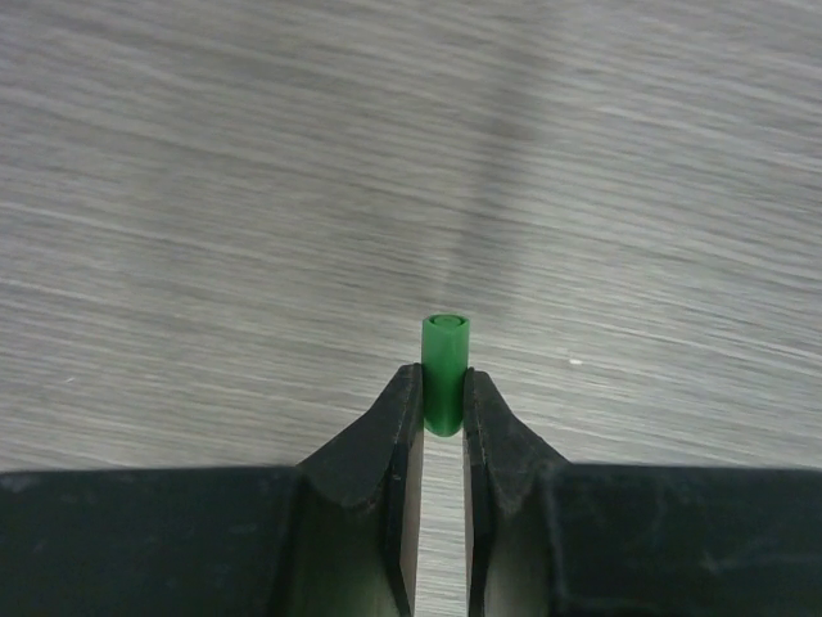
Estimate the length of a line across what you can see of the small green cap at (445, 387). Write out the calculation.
Real size ≈ 3.1 cm
Endpoints: (445, 315), (445, 436)
Apparent size = 436 - 315 = 121 px
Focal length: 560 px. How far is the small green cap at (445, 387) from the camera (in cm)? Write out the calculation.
Distance = focal length × real size / apparent size = 560 × 3.1 / 121 = 14.3 cm
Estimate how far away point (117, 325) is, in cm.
17.3
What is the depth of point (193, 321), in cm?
17.3
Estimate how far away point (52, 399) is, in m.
0.18
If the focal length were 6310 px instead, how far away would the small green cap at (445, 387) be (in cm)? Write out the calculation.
Distance = focal length × real size / apparent size = 6310 × 3.1 / 121 = 161.7 cm
